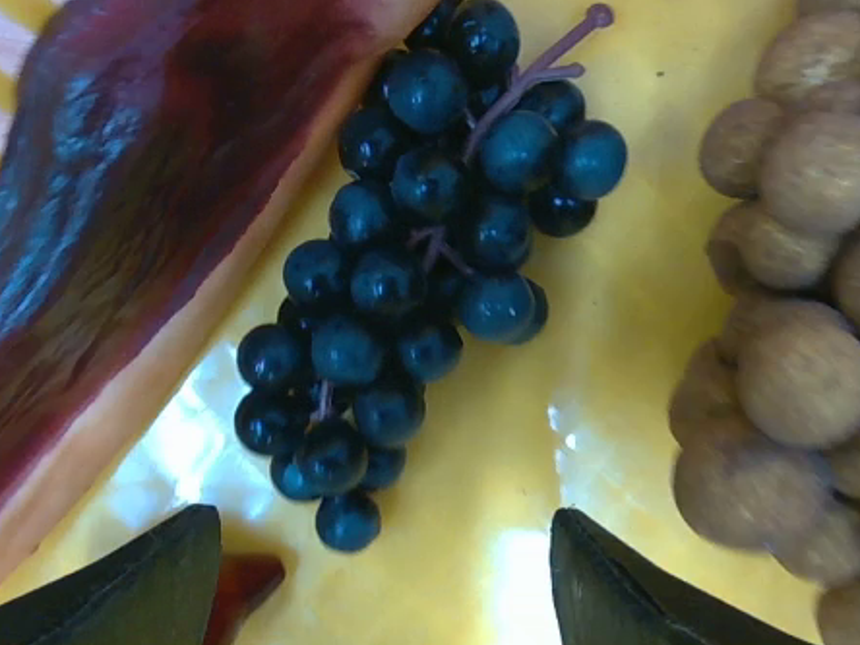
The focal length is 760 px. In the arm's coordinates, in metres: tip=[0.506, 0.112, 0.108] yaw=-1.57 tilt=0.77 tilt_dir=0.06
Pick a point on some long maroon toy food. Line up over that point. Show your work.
Long maroon toy food: at (184, 93)
Spot straight below the gripper: (401, 479)
Offset right in the picture ≈ -0.036 m
Offset up in the picture ≈ 0.081 m
Picture right, in the arm's axes = (cos(yaw), sin(yaw)) = (cos(-1.57), sin(-1.57)) = (0.001, -1.000)
Picture up, in the arm's axes = (-sin(yaw), cos(yaw)) = (1.000, 0.001)
Move = offset right × picture right + offset up × picture up = -0.036 × (0.001, -1.000) + 0.081 × (1.000, 0.001) = (0.081, 0.036) m
Target = tip + move = (0.506, 0.112) + (0.081, 0.036) = (0.587, 0.148) m
Distance to move = √(0.081² + 0.036²) = 0.089 m
Already lined up (within 0.02 m)? 0.089 ≥ 0.02, so no
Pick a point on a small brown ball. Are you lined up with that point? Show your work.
Small brown ball: at (831, 167)
Spot straight below the gripper: (401, 479)
Offset right in the picture ≈ 0.080 m
Offset up in the picture ≈ 0.068 m
Picture right, in the arm's axes = (cos(yaw), sin(yaw)) = (cos(-1.57), sin(-1.57)) = (0.001, -1.000)
Picture up, in the arm's axes = (-sin(yaw), cos(yaw)) = (1.000, 0.001)
Move = offset right × picture right + offset up × picture up = 0.080 × (0.001, -1.000) + 0.068 × (1.000, 0.001) = (0.068, -0.080) m
Target = tip + move = (0.506, 0.112) + (0.068, -0.080) = (0.574, 0.032) m
Distance to move = √(0.068² + (-0.080)²) = 0.105 m
Lined up (within 0.02 m)? 0.105 ≥ 0.02, so no
